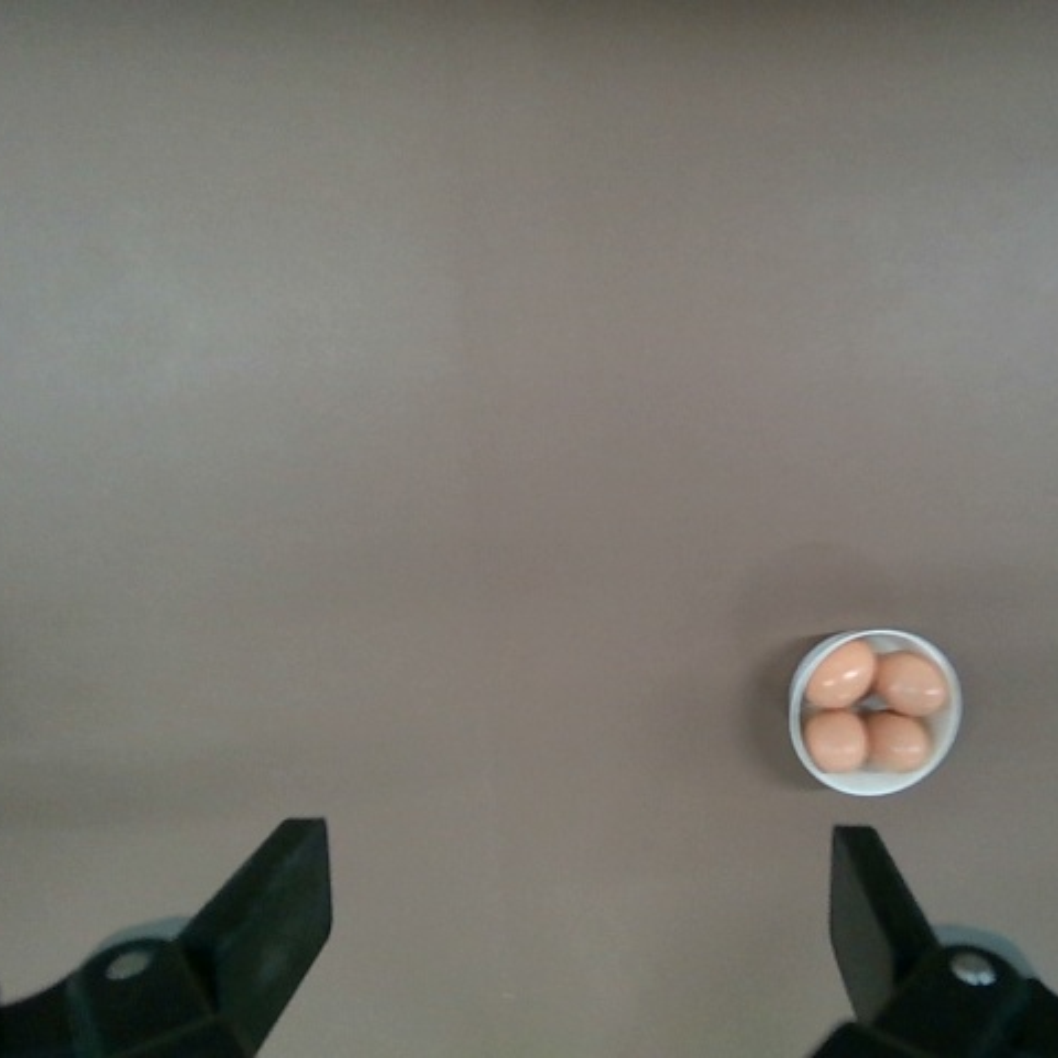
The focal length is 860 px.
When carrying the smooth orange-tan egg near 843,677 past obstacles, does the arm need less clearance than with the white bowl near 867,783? Yes.
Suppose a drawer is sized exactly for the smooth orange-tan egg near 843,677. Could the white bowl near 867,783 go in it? No.
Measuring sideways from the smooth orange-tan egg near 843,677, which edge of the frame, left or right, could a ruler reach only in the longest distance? Left.
